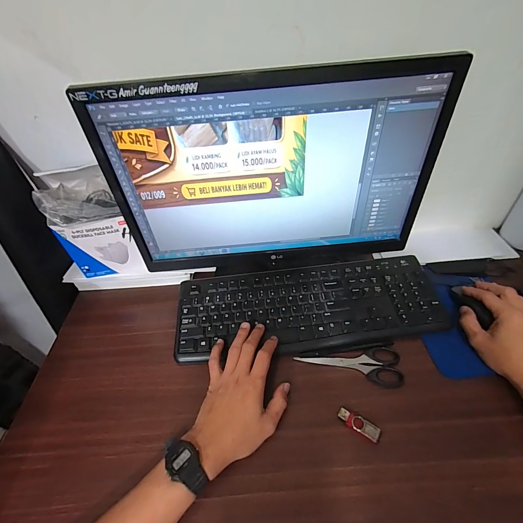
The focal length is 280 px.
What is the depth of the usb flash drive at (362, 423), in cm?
35.3
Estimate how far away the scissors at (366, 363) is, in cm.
41.5
